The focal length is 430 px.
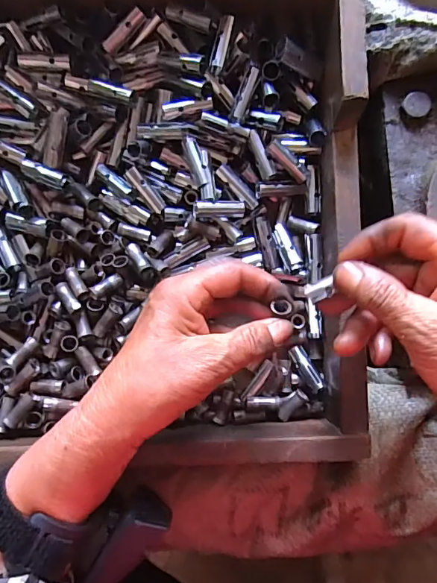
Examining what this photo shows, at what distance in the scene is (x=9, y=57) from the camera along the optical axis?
314 mm

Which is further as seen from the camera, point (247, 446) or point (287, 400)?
point (287, 400)

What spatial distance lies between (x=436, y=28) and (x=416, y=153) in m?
0.080

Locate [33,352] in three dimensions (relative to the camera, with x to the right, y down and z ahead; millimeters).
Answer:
(-136, 45, 317)

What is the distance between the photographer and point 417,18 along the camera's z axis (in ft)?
0.965

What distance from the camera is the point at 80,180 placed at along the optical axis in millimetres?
332

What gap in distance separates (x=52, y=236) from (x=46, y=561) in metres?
0.206

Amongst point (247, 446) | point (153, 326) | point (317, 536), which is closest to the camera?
point (153, 326)

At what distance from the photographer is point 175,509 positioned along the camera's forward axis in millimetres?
331

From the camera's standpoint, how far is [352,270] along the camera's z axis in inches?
9.38

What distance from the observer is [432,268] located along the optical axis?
226mm

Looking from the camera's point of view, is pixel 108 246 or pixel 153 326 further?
pixel 108 246

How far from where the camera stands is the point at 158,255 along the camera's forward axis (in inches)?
12.65

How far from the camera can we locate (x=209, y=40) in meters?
0.302

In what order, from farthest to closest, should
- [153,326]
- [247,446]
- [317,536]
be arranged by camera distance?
[317,536] > [247,446] > [153,326]

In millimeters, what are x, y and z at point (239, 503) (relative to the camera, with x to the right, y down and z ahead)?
(16, 162, 330)

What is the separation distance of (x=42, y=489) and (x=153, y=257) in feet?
0.546

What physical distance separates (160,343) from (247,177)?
0.525 ft

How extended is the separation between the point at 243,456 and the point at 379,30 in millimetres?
306

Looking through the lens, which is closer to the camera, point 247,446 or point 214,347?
point 214,347

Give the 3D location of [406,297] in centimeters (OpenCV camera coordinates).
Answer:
(9.6, 0.3, 22.0)

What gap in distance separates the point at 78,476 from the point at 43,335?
130 mm

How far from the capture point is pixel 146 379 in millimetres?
221
